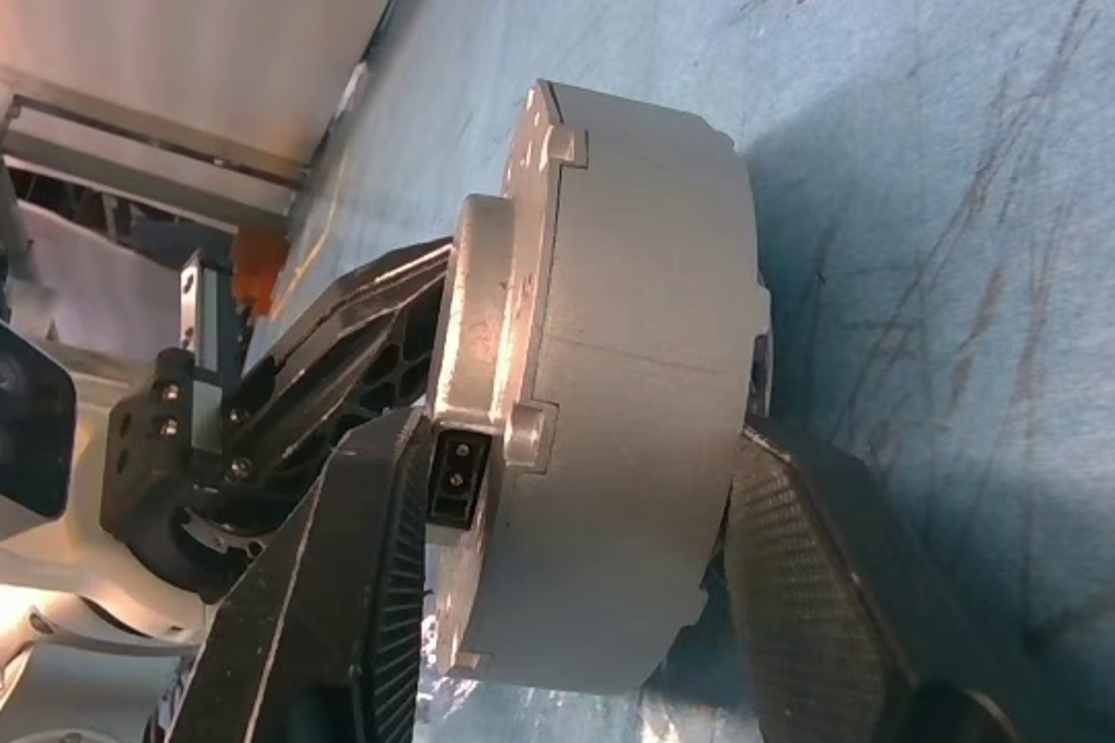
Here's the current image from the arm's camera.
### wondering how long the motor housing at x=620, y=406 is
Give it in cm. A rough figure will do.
roughly 9cm

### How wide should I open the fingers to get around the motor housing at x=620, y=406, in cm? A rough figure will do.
roughly 4cm

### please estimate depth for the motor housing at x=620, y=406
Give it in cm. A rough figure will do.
roughly 9cm

